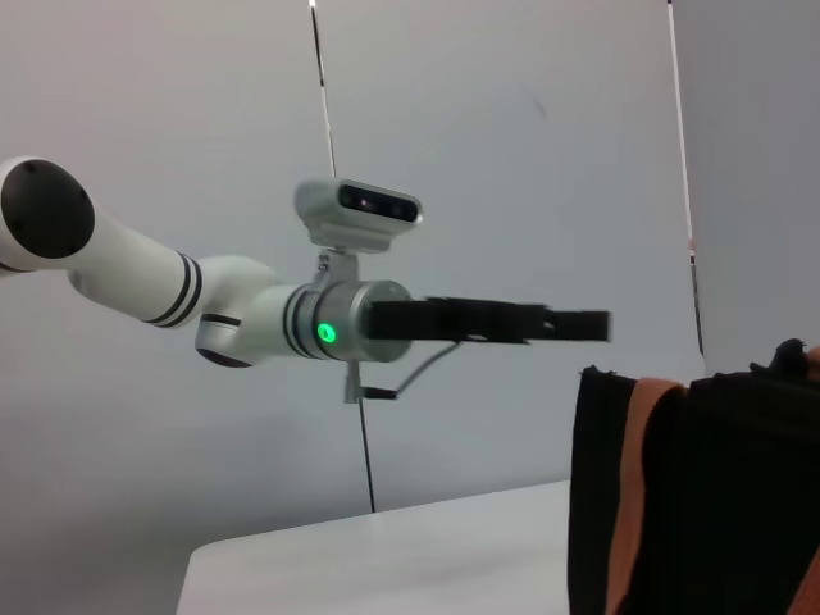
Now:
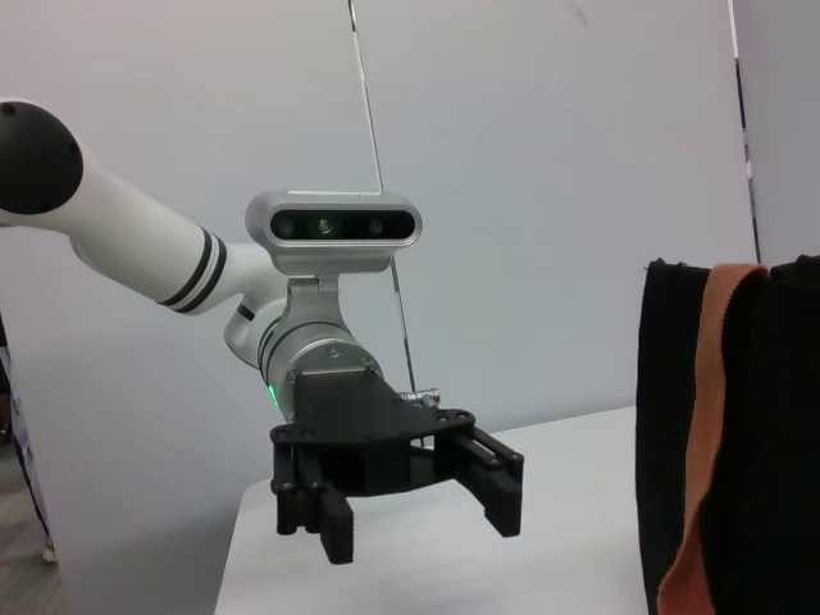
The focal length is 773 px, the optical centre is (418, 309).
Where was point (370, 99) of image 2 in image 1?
[338, 174]
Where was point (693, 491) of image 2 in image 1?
[614, 592]
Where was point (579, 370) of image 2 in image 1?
[528, 442]
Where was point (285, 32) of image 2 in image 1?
[258, 107]
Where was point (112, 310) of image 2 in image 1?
[69, 367]
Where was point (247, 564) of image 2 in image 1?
out of view
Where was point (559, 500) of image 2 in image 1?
[501, 577]
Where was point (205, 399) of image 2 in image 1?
[157, 459]
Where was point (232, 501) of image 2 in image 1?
[178, 564]
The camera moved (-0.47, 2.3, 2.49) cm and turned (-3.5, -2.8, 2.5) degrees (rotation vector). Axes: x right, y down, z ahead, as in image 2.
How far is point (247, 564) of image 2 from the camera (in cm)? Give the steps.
Same point in image 1: out of view, so can't triangulate
Estimated depth ≈ 58.0 cm
